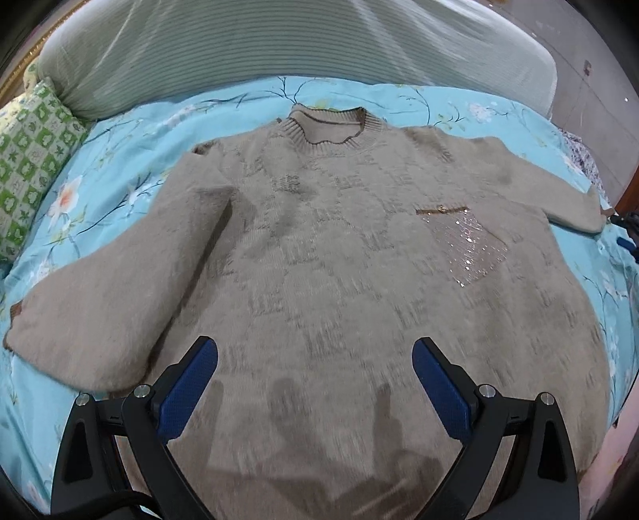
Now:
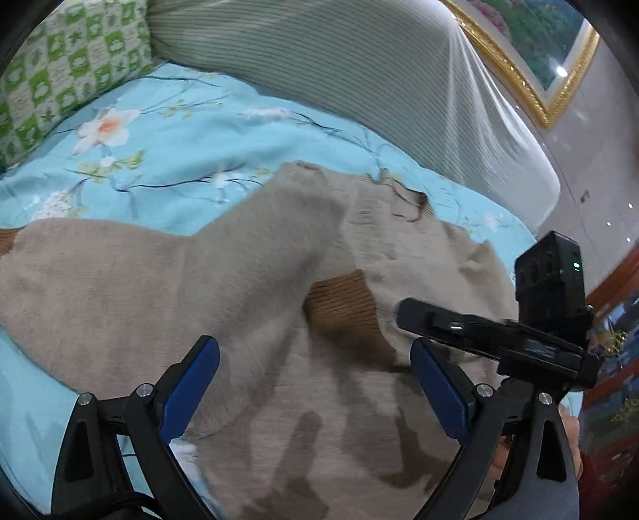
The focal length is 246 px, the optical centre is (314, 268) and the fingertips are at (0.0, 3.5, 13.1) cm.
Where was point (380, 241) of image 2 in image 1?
[273, 180]
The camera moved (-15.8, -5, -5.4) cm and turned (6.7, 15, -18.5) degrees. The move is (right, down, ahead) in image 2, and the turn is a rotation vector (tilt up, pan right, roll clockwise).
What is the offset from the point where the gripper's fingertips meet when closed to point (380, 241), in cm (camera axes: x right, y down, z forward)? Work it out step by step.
Same point in image 1: (273, 180)
Lens distortion: small
Corrected for the turn = (273, 180) rotated by (-6.7, -15, 18.5) degrees = (234, 187)
Shift in x = 234 - 380 = -146 px
Pixels from centre = 234 - 314 = -80 px
Depth = (focal length × move right - pixels from centre × move ahead) / shift = (246 × (-15.8) - (-80) × (-5.4)) / (-146) = (-3886.8 - 432) / (-146) = -4318.8 / (-146) = 29.6 cm
Right of the camera ≈ 8.2 cm
Down from the camera ≈ -3.4 cm
From the fingertips = (right, down, depth) - fingertips = (8.2, -3.4, 29.6) - (0.0, 3.5, 13.1) = (8.2, -6.9, 16.5) cm
Between the fingers? no
